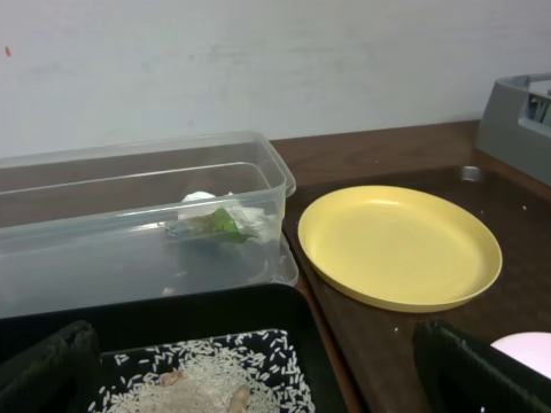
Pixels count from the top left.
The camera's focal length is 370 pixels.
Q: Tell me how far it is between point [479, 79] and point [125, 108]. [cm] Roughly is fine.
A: 58
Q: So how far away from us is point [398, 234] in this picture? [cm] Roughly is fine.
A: 39
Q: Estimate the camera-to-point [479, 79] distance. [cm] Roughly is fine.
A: 65
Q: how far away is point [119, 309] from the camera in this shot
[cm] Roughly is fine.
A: 26
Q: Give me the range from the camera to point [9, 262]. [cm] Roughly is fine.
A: 25
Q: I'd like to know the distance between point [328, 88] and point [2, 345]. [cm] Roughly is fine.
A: 53
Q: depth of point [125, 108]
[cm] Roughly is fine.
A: 53
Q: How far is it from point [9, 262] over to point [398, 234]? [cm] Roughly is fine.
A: 34
